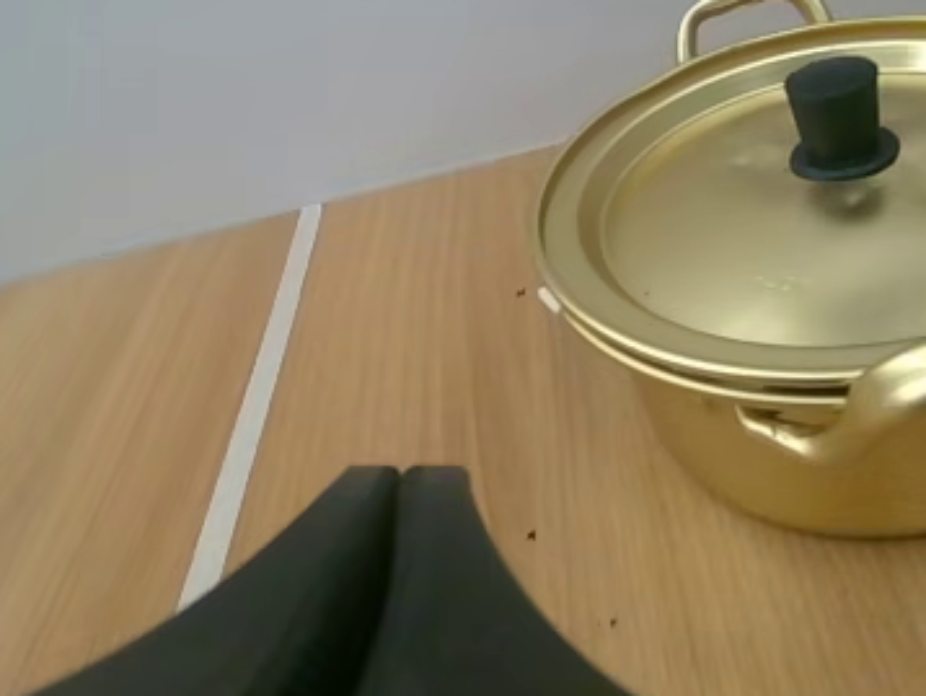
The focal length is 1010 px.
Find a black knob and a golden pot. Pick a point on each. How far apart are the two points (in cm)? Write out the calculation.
Black knob: pixel (841, 117), depth ≈ 24.8 cm
Golden pot: pixel (911, 389), depth ≈ 18.1 cm
Gap in the image plane ≈ 5.9 cm
Depth gap = 24.8 − 18.1 = 6.7 cm
Distance = √(gap in the image plane² + depth gap²) = √(5.9² + 6.7²) = 8.9 cm
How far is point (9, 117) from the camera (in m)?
0.474
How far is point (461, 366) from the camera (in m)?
0.363
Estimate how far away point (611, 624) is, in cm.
25.7
